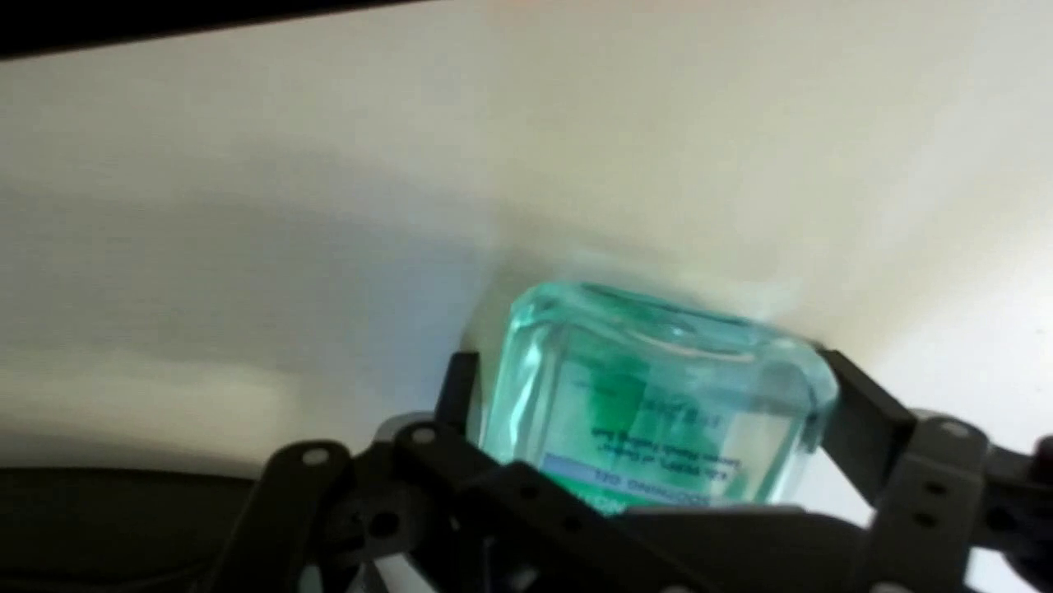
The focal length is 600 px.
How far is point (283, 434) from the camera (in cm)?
17.2
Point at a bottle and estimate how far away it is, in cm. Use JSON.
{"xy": [663, 400], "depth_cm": 14.3}
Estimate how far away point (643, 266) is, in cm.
15.4
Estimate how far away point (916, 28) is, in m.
0.14
